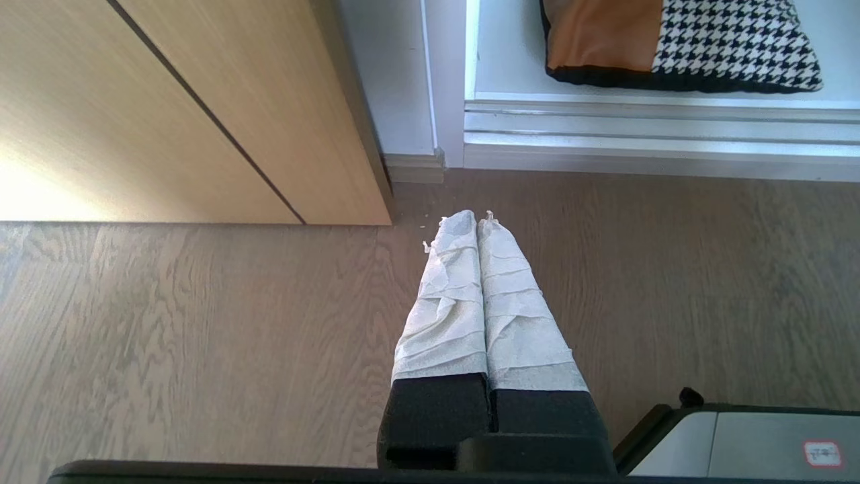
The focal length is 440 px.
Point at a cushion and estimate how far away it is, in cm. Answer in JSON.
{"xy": [679, 39], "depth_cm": 67.6}
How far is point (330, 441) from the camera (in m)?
0.667
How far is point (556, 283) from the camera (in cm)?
75.0
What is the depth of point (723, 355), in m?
0.702
